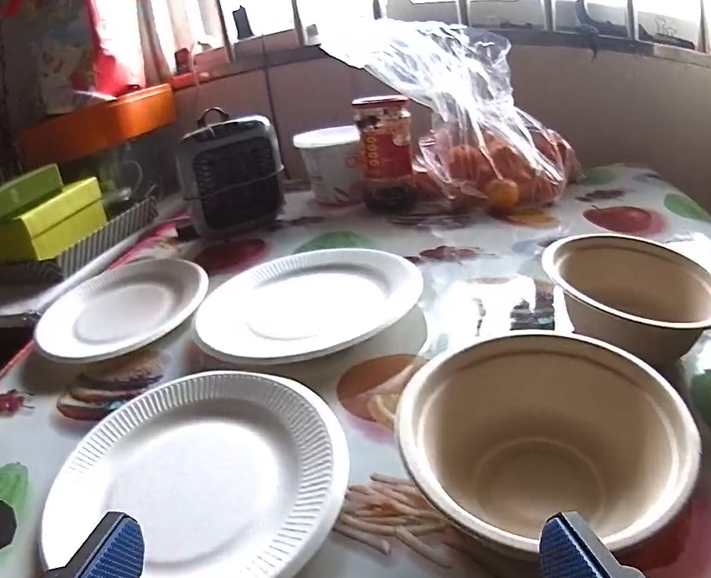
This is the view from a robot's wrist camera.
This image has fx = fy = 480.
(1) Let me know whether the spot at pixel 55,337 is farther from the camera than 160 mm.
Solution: yes
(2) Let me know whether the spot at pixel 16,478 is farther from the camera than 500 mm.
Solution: no
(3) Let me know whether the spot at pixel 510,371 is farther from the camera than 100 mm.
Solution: yes
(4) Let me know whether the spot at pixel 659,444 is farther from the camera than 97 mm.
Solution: yes
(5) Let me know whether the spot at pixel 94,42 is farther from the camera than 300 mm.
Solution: yes
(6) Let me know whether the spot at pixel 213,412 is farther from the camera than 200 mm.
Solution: yes
